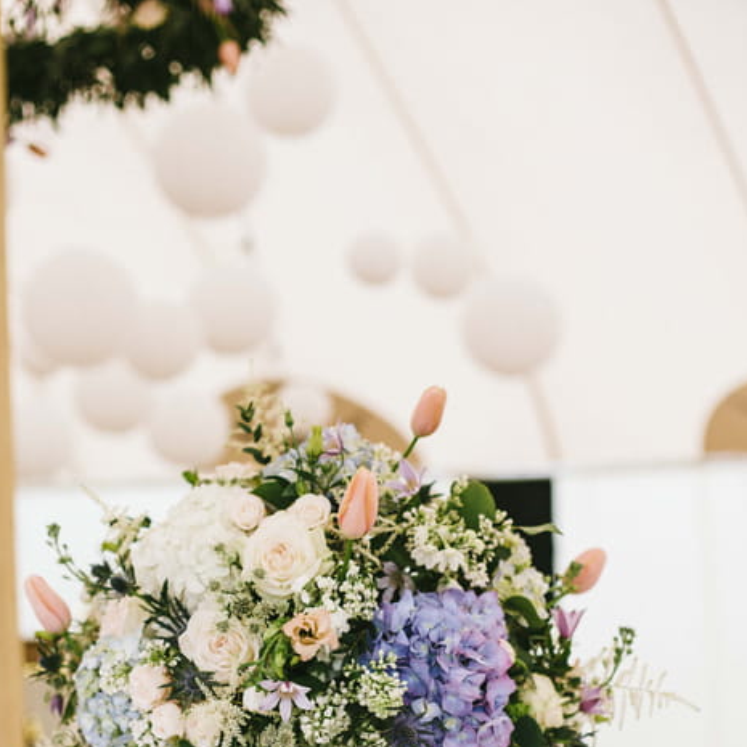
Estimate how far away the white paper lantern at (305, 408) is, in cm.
618.0
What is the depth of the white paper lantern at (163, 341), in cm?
569.5
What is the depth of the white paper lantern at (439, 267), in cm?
628.9
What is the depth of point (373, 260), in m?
6.426
